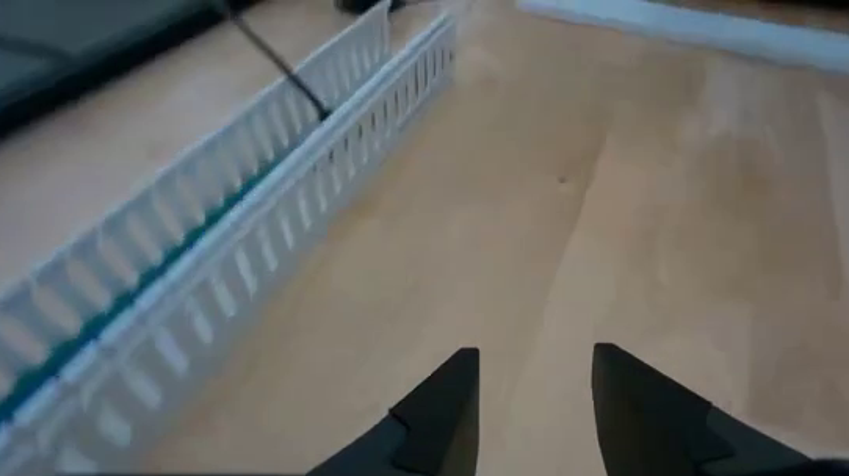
For alignment with the long white slotted plastic channel seen at (96, 414), the direction of travel is left.
Along the gripper's pointing direction, the long white slotted plastic channel seen at (96, 414) lies ahead of the fingertips by 4.1 cm.
Relative to where the jaws point in the wrist view, the long white slotted plastic channel seen at (96, 414) is 3.9 cm down.
